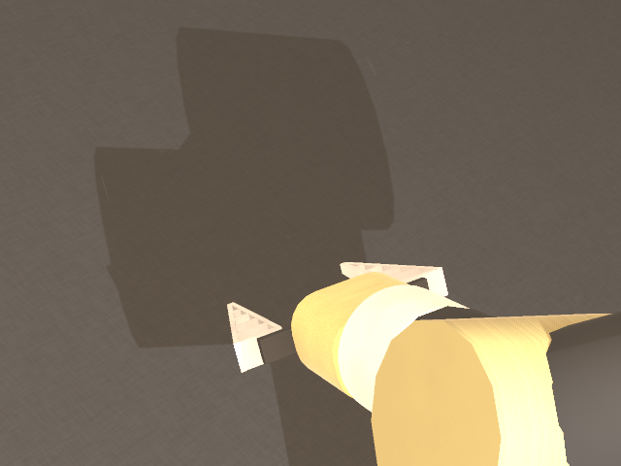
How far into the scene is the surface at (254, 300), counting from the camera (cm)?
100.4 centimetres
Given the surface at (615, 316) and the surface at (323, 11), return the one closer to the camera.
the surface at (615, 316)
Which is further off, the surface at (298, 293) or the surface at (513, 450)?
the surface at (298, 293)
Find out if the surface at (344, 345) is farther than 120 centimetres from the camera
no
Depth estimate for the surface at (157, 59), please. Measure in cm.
114.8 centimetres
